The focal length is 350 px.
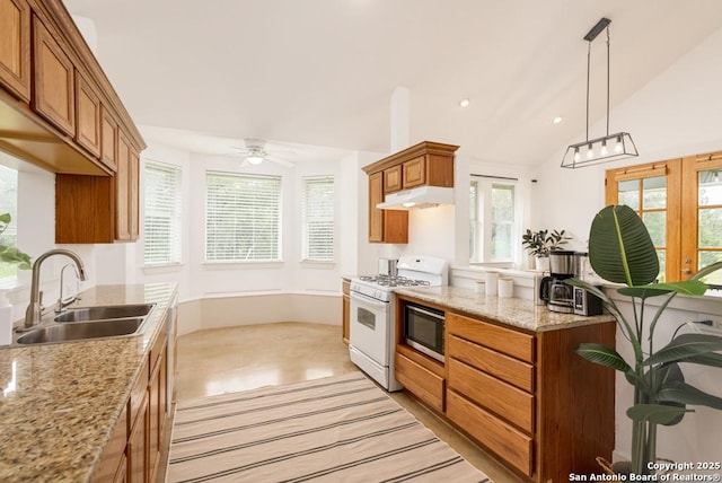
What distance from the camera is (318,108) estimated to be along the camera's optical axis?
13.2 ft

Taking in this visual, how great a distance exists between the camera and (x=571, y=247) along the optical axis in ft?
18.7

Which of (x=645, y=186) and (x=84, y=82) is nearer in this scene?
(x=84, y=82)

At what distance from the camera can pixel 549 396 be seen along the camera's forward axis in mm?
1842

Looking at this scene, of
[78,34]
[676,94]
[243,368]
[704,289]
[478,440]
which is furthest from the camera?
[676,94]

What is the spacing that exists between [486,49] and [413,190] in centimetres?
165

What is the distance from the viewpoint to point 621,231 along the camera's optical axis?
1569 mm

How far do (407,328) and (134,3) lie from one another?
10.9 feet

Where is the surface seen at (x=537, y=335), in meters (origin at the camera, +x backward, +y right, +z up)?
(-1.84, 0.93, -0.50)

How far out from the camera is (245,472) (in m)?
2.05

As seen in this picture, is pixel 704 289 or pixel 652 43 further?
pixel 652 43

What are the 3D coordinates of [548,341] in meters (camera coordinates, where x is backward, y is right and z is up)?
(-1.85, 0.99, -0.53)

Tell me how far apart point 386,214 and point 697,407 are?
2916mm

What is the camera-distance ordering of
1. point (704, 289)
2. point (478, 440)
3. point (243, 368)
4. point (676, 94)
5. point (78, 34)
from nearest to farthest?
point (704, 289), point (78, 34), point (478, 440), point (243, 368), point (676, 94)

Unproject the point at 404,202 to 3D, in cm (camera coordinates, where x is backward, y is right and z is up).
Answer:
(-333, 42, 37)

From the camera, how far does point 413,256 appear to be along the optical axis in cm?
381

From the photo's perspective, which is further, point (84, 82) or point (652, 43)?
point (652, 43)

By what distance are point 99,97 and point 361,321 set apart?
2723 millimetres

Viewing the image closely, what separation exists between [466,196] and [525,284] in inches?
42.5

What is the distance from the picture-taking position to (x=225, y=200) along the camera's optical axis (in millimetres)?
5375

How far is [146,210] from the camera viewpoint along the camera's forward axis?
4.55 metres

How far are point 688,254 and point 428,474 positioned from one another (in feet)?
14.6

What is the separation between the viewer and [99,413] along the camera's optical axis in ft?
2.95
